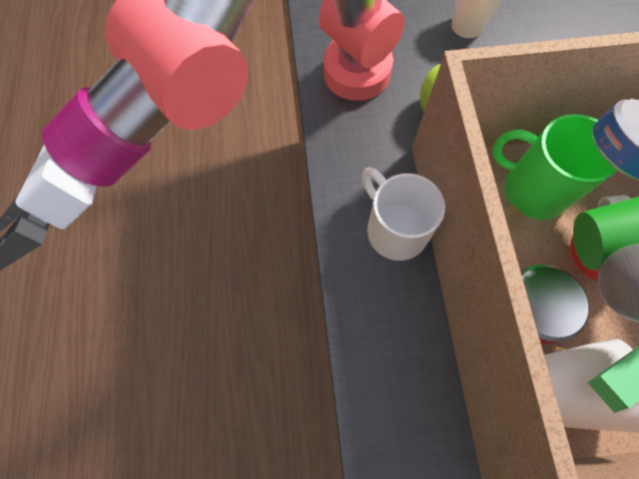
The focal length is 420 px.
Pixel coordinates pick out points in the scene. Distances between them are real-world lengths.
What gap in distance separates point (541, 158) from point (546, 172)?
16mm

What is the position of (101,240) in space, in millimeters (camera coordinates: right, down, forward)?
(-700, 5, 1337)

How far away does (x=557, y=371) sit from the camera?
0.39 m

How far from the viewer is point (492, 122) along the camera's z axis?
1.651ft

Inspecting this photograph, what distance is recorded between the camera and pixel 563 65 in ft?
1.38

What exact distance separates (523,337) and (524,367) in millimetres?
22

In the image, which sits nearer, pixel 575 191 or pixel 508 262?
pixel 508 262

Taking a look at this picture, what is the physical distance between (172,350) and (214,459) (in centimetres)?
31.9

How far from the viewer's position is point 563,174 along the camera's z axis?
429 mm

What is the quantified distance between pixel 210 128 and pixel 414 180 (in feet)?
3.84

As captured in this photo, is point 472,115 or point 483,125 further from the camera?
point 483,125

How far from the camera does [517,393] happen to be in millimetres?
325

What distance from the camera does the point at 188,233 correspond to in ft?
4.40

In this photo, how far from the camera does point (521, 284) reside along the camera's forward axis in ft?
1.06

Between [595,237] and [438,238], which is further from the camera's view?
[438,238]

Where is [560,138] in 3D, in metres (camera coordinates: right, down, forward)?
(0.283, -0.119, 0.489)

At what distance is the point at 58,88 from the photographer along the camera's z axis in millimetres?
1550
